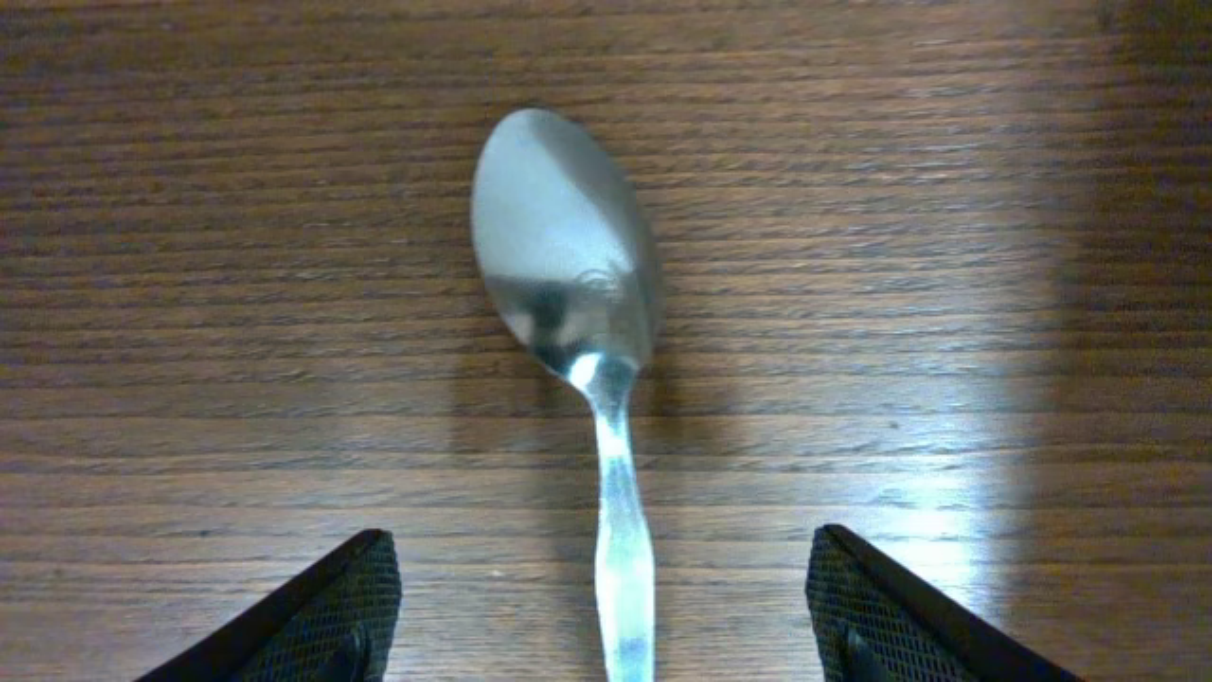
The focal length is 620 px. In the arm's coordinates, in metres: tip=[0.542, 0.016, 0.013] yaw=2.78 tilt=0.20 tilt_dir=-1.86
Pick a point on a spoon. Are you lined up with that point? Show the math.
Spoon: pixel (565, 254)
Spot straight below the gripper: (603, 522)
Gap right in the image ≈ -0.007 m
Gap up in the image ≈ 0.047 m
Image right, in the arm's axes = (cos(yaw), sin(yaw)) = (cos(2.78), sin(2.78)) = (-0.935, 0.354)
Image up, in the arm's axes = (-sin(yaw), cos(yaw)) = (-0.354, -0.935)
Move = gap right * image right + gap up * image up = -0.007 * (-0.935, 0.354) + 0.047 * (-0.354, -0.935) = (-0.010, -0.046) m
New position = tip + move = (0.542, 0.016) + (-0.010, -0.046) = (0.532, -0.030) m
Length of the move = sqrt((-0.010)^2 + (-0.046)^2) = 0.047 m
Lined up (within 0.02 m)? 0.047 >= 0.02, so no
